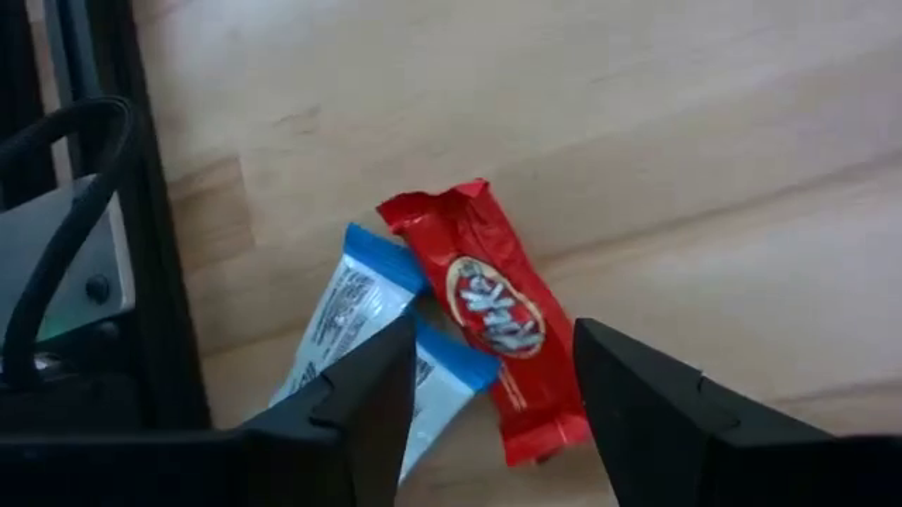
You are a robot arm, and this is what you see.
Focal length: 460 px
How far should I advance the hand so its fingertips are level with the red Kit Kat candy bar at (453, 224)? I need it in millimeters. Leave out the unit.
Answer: 32
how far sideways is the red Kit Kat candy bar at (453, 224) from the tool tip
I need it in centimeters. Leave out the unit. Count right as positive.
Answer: -1.1
